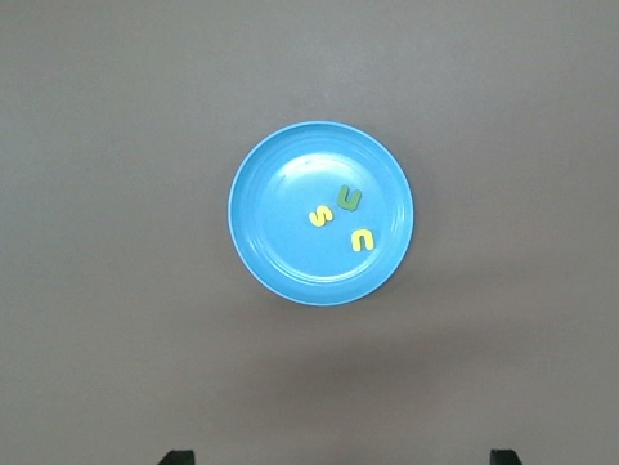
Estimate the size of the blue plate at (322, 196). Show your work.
Physical size ≈ 19.5 cm
Opposite edges: (321, 121), (321, 304)
Apparent size = 304 - 121 = 183 px
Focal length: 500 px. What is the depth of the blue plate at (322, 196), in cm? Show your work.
Depth = focal length × physical size / apparent size = 500 × 19.5 / 183 = 53.3 cm
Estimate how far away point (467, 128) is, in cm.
54.1
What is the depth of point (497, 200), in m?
0.558
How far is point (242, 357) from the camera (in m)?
0.586
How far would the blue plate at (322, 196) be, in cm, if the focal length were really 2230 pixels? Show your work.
Depth = focal length × physical size / apparent size = 2230 × 19.5 / 183 = 237.6 cm
